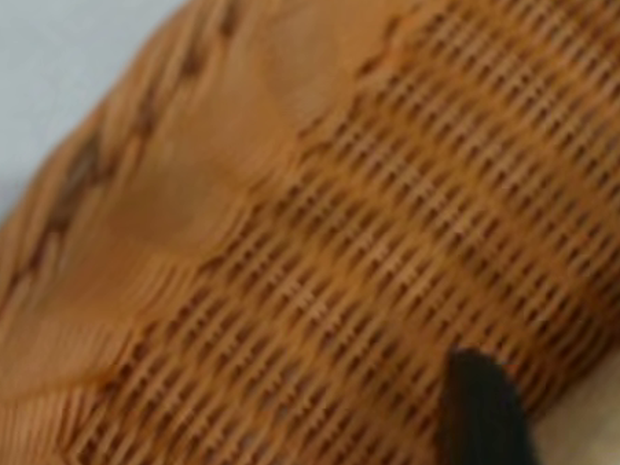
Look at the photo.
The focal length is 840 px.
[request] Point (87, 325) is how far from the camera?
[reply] The camera's distance to point (87, 325) comes out to 19.7 cm.
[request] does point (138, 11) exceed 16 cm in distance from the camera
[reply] Yep
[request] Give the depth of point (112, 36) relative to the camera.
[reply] Point (112, 36) has a depth from the camera of 22.3 cm.
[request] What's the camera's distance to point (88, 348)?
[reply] From the lens, point (88, 348) is about 20.0 cm away.
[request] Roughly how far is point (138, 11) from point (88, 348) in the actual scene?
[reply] The Euclidean distance from point (138, 11) to point (88, 348) measures 9.1 cm.
